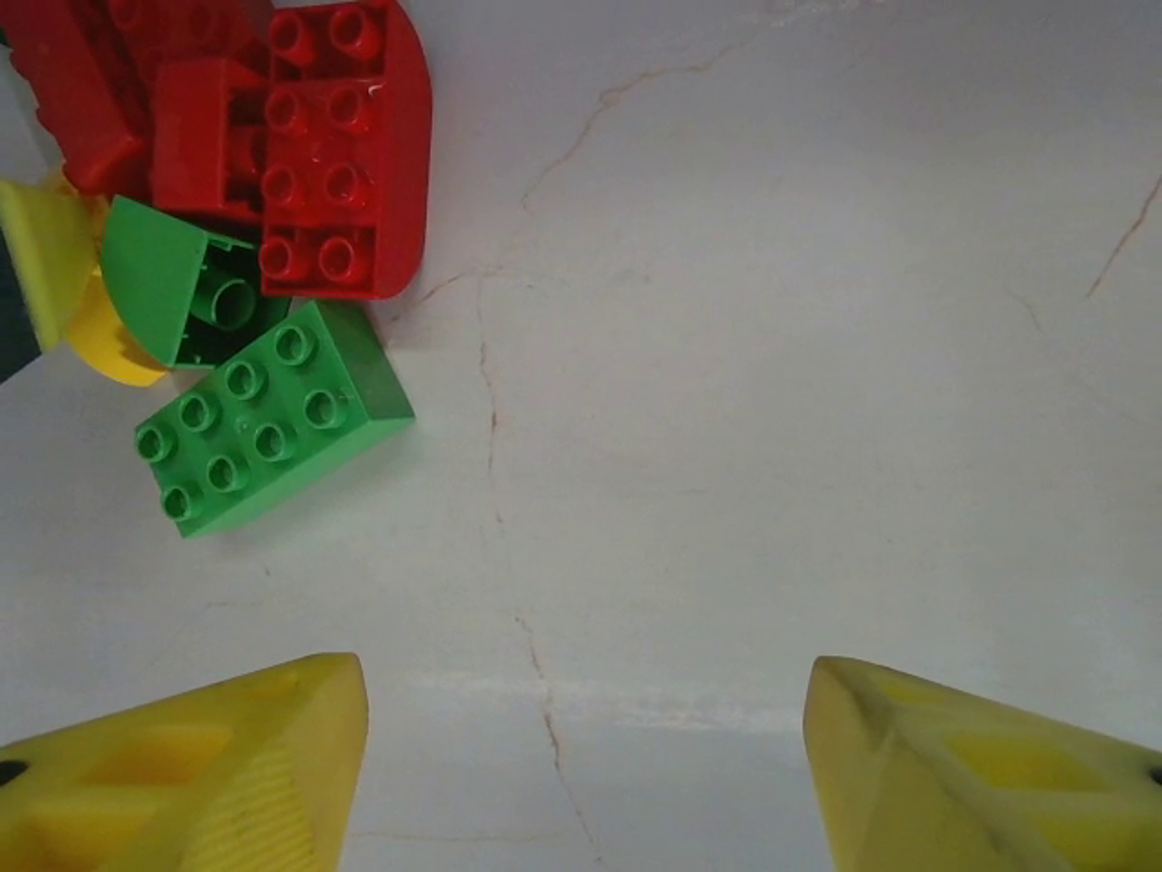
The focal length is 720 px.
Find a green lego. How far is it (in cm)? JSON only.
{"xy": [184, 282], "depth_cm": 15.5}
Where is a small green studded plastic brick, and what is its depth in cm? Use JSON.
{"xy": [313, 395], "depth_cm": 15.6}
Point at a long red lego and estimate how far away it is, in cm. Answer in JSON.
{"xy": [349, 104], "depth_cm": 15.1}
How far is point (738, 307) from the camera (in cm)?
14.9
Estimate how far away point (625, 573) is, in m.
0.160
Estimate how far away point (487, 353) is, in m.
0.167
